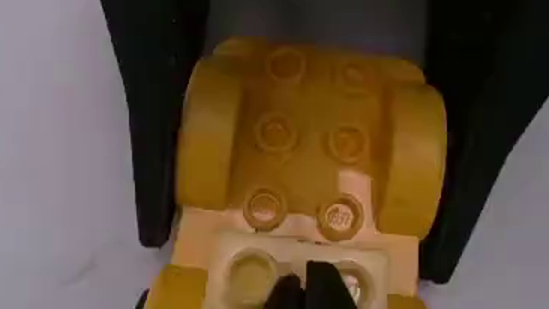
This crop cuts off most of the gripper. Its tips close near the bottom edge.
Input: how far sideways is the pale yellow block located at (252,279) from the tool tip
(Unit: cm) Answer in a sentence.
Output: With respect to the gripper tips, the lateral displacement of the pale yellow block located at (252,279) is 1.0 cm left.
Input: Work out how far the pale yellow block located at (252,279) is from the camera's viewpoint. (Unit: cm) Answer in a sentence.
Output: In this image, the depth of the pale yellow block located at (252,279) is roughly 10.7 cm.
